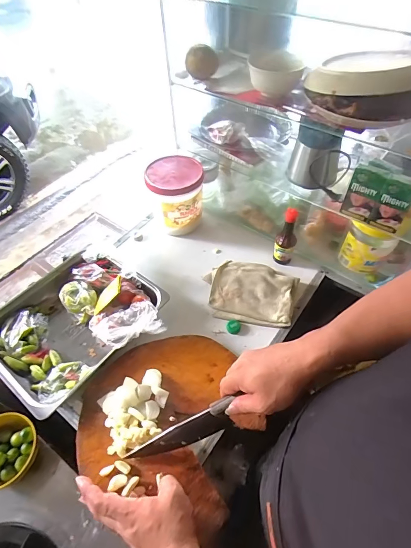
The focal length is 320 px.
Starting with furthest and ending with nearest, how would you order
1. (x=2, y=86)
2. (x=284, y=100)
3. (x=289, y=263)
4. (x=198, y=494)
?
(x=2, y=86) → (x=289, y=263) → (x=284, y=100) → (x=198, y=494)

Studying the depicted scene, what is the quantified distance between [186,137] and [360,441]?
75.1 cm

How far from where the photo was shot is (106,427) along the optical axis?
0.55m

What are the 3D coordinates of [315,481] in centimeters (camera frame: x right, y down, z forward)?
(9.7, 18.3, 28.7)

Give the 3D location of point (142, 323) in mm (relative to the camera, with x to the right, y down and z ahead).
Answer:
(-119, 94, 614)

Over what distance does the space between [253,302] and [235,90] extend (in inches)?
17.81

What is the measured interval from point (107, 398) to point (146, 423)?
8.5cm

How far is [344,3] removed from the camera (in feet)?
1.33

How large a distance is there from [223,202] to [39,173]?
7.266 feet

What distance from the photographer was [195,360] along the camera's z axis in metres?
0.62

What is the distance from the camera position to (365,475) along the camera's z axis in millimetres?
248

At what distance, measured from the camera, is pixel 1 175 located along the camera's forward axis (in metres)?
2.27

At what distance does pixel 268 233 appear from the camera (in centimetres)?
83.1

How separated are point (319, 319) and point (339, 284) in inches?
5.94

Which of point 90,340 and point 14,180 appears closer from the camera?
point 90,340

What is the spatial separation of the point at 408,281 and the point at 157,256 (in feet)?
1.83

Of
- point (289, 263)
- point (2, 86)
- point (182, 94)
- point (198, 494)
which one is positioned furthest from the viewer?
point (2, 86)

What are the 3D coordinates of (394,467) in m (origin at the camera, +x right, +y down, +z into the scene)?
(0.135, 0.139, 0.233)

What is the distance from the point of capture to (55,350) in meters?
0.65

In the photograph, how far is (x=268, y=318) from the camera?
69.0cm

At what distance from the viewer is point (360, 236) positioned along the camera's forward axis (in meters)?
0.67

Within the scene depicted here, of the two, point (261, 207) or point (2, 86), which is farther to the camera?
point (2, 86)

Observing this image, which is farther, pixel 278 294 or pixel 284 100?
pixel 278 294
